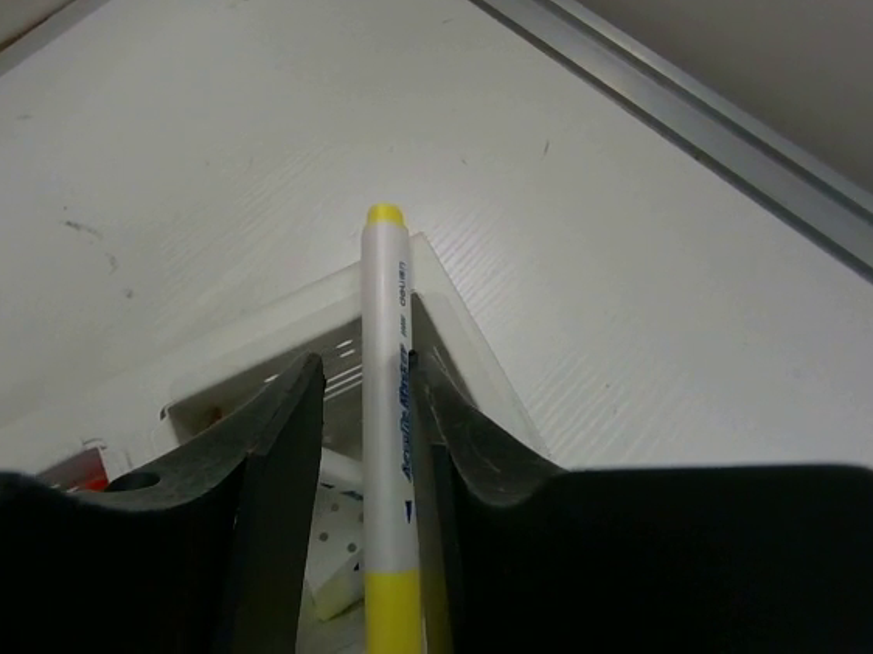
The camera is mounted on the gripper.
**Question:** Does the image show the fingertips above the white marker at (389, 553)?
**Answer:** Yes.

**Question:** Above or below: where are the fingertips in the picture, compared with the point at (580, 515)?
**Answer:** The fingertips appear above the point at (580, 515) in the picture.

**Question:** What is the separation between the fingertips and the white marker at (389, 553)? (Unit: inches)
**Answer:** The gap is 1.7 inches.

